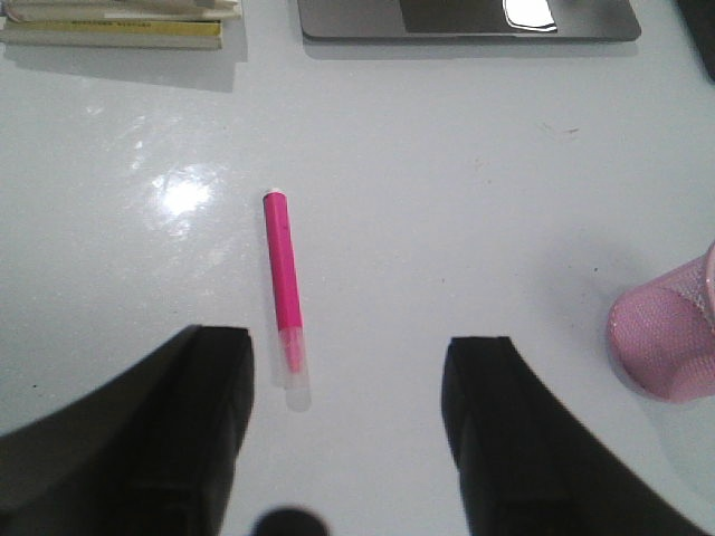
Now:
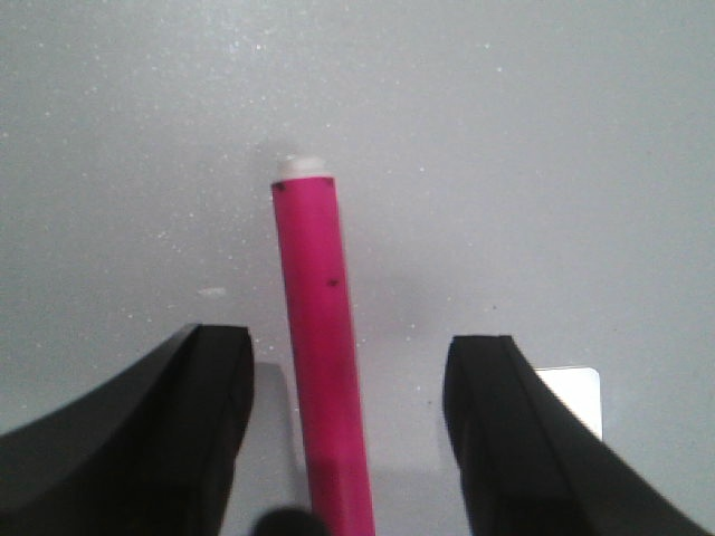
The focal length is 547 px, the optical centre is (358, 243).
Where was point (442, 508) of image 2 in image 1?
[331, 327]
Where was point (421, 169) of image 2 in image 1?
[317, 198]
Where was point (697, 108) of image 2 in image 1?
[419, 180]
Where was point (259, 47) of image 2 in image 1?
[255, 158]
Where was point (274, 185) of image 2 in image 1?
[264, 198]
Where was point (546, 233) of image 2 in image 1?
[367, 221]
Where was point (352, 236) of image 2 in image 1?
[291, 221]
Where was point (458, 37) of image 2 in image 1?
[329, 156]
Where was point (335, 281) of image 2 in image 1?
[285, 227]
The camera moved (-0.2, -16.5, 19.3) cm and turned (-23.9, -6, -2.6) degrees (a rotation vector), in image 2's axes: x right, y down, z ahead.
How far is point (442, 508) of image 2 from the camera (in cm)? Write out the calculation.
Match in image 1: (331, 327)
Lens distortion: small
Corrected for the turn = (331, 327) rotated by (23.9, 6, 2.6) degrees = (391, 95)
Parallax in y = 95 - 508 = -413 px
Pixels from centre = 95 - 243 = -148 px
Depth = (focal length * move down - pixels from centre * move ahead) / parallax = (547 * (-16.5) - (-148) * 19.3) / (-413) = (-9025.5 - (-2856.4)) / (-413) = -6169.1 / (-413) = 14.9 cm
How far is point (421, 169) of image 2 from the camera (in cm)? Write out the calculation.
Match in image 1: (317, 198)
Lens distortion: small
Corrected for the turn = (317, 198) rotated by (23.9, 6, 2.6) degrees = (382, -56)
Parallax in y = -56 - 169 = -225 px
Pixels from centre = -56 - 243 = -299 px
Depth = (focal length * move down - pixels from centre * move ahead) / parallax = (547 * (-16.5) - (-299) * 19.3) / (-225) = (-9025.5 - (-5770.7)) / (-225) = -3254.8 / (-225) = 14.5 cm
